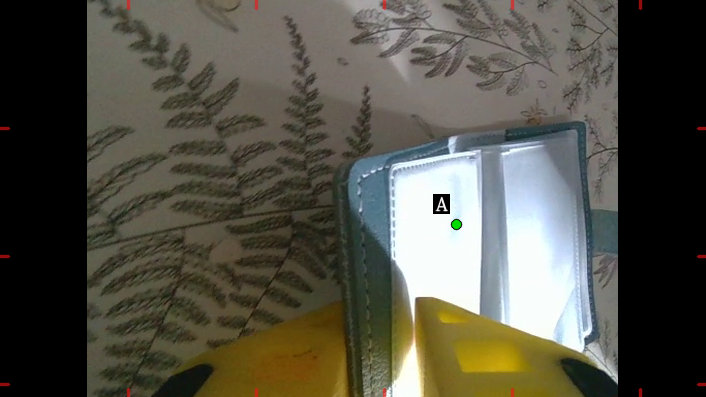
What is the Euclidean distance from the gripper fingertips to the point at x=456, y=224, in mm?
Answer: 43 mm
